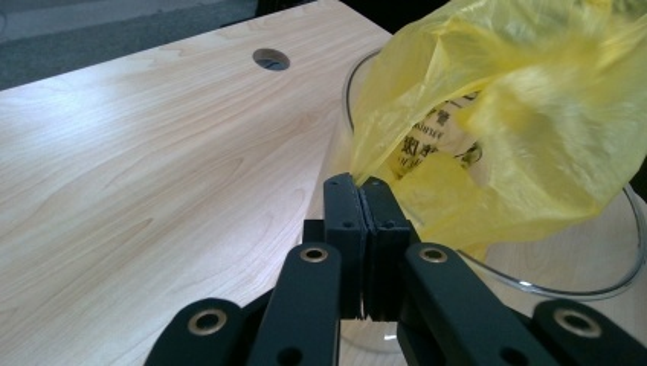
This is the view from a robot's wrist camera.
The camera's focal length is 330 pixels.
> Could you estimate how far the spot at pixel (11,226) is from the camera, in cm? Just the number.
22.9
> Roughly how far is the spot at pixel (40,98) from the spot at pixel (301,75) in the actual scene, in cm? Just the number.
27.1
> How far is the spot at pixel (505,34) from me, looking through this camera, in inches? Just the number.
5.1
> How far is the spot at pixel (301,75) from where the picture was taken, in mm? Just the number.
430
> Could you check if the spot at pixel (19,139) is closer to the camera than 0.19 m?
No.
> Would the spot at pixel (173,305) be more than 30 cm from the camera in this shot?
No.
